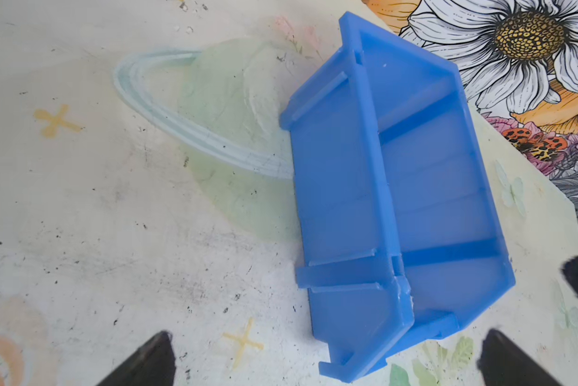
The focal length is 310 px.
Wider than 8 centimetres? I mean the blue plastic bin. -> Yes.
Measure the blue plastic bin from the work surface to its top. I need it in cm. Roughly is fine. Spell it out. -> Eleven centimetres.
